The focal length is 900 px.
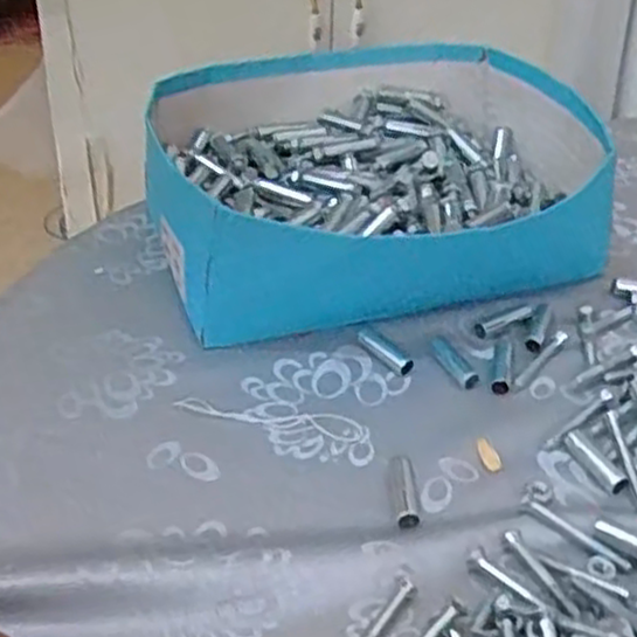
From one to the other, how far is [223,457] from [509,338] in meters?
0.193

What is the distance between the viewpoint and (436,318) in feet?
1.877

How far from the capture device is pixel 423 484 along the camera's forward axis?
0.462 meters

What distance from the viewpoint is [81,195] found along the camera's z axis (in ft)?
4.567

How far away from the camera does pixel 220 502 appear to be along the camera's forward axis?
1.472 feet

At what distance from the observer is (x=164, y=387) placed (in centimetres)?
51.9

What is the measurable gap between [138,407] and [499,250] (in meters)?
0.228

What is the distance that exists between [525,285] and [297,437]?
19.3 centimetres

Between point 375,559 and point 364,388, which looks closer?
point 375,559

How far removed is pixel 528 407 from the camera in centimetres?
51.1

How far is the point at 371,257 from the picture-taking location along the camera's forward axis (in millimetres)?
517

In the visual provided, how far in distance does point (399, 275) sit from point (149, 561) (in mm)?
218

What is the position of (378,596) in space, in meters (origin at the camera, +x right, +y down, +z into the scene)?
(0.026, 0.124, 0.407)

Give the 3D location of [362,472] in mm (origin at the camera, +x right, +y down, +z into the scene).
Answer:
(23, 80, 471)

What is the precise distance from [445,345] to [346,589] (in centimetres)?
18.3

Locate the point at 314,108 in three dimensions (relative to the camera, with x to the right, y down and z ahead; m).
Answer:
(-0.003, -0.160, 0.683)

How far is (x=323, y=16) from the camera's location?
127.5cm

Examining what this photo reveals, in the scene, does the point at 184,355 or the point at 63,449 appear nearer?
the point at 63,449

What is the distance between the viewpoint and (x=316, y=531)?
1.429 ft

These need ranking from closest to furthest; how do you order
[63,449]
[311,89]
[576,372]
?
1. [63,449]
2. [576,372]
3. [311,89]

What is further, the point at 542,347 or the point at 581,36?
the point at 581,36

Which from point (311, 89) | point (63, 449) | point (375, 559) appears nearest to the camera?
point (375, 559)

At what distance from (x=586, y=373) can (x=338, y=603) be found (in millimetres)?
213
